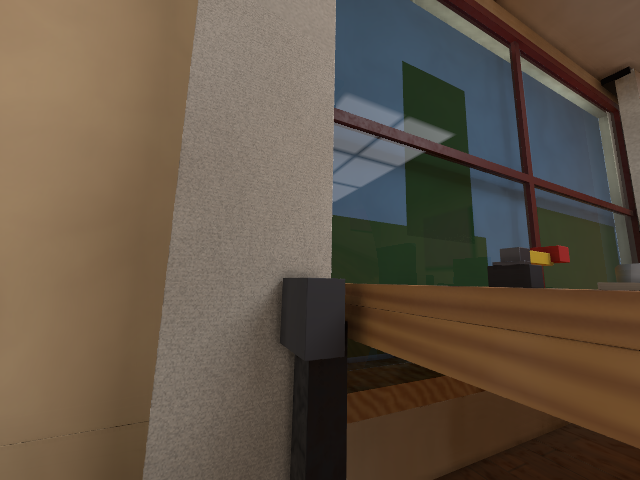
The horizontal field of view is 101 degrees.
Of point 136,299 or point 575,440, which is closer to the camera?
point 136,299

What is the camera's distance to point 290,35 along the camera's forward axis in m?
0.783

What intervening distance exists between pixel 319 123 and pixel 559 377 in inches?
29.59

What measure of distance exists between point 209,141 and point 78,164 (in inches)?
14.96

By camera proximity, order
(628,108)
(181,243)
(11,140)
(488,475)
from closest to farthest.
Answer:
(181,243) → (11,140) → (488,475) → (628,108)

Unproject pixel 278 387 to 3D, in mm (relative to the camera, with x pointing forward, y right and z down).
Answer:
(633, -100, 354)

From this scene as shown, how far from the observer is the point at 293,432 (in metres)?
0.623

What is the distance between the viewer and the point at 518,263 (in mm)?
640

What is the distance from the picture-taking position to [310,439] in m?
0.560

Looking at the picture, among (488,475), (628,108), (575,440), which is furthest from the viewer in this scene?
(628,108)

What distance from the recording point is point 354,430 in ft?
3.082

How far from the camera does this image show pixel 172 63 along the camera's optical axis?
2.748 feet

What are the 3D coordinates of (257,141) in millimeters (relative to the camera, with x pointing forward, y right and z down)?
(693, -164, -259)

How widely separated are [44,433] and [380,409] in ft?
2.753

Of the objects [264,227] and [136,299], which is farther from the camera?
[136,299]

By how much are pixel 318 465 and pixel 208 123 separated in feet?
2.674

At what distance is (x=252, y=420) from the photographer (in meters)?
0.599

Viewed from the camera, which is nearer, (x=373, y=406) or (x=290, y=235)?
(x=290, y=235)

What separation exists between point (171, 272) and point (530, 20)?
2.848 meters

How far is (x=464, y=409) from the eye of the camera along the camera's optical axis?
118.2cm

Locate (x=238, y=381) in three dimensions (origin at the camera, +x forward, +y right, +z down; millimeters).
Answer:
(597, -185, 321)

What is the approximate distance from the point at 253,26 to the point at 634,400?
99.9cm

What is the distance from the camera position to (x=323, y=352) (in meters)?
0.525
